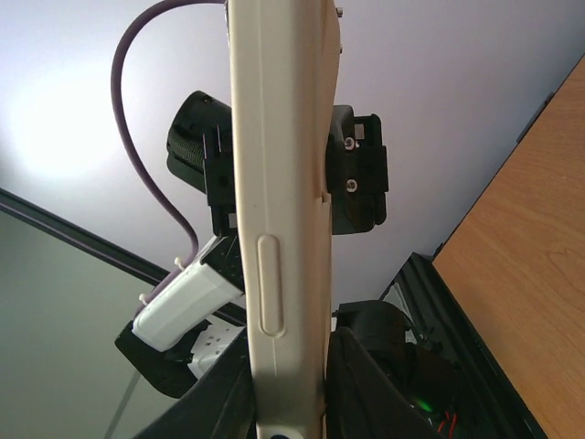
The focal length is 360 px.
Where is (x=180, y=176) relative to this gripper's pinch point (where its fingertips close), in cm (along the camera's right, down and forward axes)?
(-9.5, -6.7, 20.3)

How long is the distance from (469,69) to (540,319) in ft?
1.36

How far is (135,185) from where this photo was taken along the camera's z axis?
2.281ft

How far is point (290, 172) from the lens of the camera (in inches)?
2.50

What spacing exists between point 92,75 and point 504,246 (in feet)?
2.33

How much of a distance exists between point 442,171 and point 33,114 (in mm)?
766

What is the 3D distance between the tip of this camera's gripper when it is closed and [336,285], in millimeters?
651

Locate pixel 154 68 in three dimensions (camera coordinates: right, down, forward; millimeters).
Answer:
(-240, -260, 618)

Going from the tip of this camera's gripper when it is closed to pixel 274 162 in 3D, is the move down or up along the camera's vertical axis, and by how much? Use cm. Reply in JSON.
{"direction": "up", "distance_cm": 4.2}

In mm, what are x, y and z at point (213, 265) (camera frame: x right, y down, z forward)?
(-75, 45, 339)

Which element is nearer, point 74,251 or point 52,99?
point 52,99

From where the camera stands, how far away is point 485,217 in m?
0.52

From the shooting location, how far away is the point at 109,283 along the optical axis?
776 millimetres

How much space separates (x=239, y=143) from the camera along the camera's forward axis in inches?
2.52

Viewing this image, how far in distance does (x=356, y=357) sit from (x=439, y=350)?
1.447 feet

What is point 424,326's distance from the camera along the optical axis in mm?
522

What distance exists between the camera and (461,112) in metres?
0.60

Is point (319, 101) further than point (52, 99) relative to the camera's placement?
No

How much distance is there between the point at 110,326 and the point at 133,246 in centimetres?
22.9

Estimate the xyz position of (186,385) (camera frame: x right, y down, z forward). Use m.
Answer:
(-0.134, 0.211, 0.448)

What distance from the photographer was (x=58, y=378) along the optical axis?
896 millimetres

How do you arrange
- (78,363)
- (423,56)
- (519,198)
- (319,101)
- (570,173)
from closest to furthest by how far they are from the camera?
(319,101) < (570,173) < (519,198) < (423,56) < (78,363)

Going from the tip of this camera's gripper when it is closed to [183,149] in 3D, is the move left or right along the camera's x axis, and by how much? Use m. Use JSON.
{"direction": "left", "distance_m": 0.085}

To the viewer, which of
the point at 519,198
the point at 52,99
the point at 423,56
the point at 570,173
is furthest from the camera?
the point at 52,99

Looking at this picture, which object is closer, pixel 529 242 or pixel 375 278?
pixel 529 242

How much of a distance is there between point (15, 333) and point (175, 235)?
0.51 meters

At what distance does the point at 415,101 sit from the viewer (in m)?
0.60
